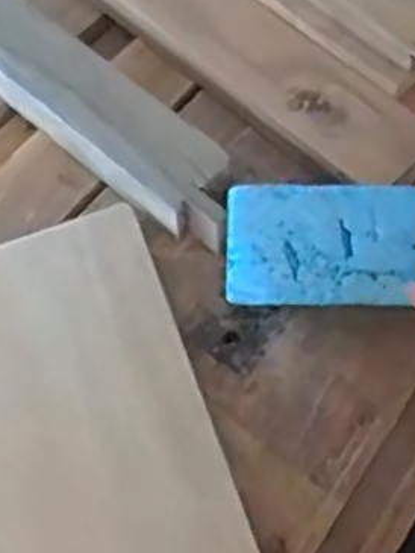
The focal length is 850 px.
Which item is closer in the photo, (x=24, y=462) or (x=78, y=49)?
(x=24, y=462)

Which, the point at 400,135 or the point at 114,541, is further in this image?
the point at 400,135

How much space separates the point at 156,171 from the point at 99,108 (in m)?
0.05

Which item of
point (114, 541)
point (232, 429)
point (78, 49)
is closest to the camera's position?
point (114, 541)

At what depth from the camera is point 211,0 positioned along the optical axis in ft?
1.69

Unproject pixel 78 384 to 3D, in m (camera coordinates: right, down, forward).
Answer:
(-0.061, 0.050, 0.429)

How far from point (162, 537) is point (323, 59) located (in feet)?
0.90

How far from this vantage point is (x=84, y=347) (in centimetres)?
43.7

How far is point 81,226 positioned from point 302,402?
0.493 ft

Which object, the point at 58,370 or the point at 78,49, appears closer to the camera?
the point at 58,370

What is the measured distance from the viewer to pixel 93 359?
43.4 cm

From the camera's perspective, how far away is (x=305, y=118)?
0.48 meters

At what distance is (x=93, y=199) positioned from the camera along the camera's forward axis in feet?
1.61

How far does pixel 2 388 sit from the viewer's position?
0.43 m

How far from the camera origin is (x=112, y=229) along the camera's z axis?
46.6 cm

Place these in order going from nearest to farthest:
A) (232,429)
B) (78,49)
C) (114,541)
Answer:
(114,541) → (232,429) → (78,49)

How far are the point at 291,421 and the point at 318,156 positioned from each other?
5.71 inches

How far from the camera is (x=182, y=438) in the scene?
16.22 inches

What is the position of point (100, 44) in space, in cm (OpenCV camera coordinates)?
(-7.1, -15.4, 55.9)

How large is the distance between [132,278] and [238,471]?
0.11 metres

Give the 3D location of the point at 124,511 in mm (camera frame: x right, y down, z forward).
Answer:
(-35, 102, 397)

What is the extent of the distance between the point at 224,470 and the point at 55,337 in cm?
10.7

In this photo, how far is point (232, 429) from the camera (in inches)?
16.91
